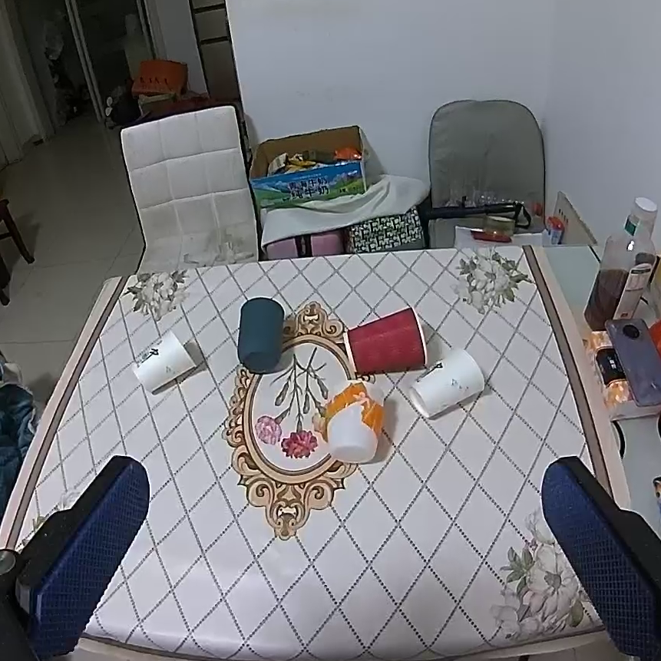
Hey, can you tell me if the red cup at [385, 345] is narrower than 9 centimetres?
no
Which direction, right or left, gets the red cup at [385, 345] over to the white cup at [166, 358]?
left
